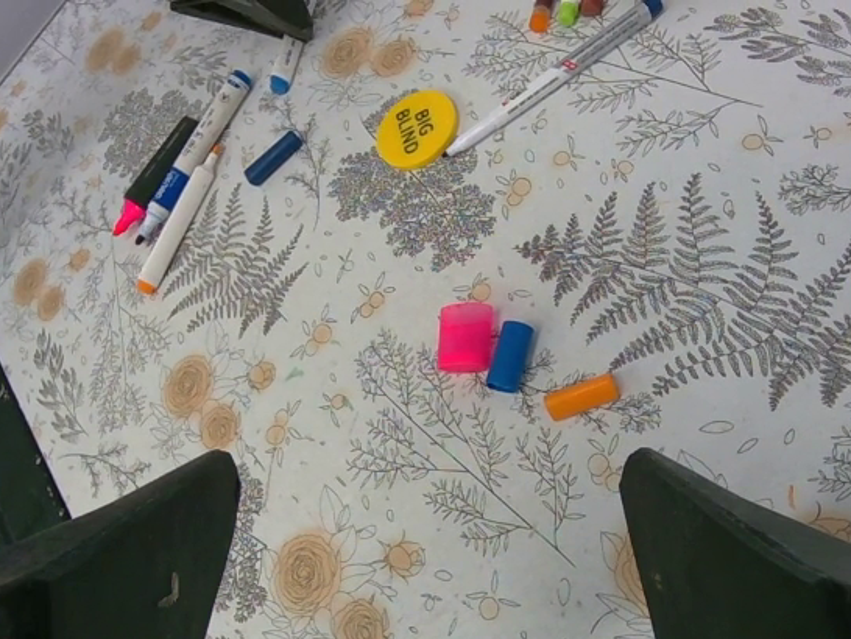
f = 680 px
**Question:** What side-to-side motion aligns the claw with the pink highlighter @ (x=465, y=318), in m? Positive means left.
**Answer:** -0.016

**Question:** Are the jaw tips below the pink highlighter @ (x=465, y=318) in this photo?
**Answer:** Yes

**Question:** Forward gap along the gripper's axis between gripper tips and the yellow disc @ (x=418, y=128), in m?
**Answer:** 0.273

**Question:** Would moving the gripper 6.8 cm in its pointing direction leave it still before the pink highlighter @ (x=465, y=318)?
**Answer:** Yes

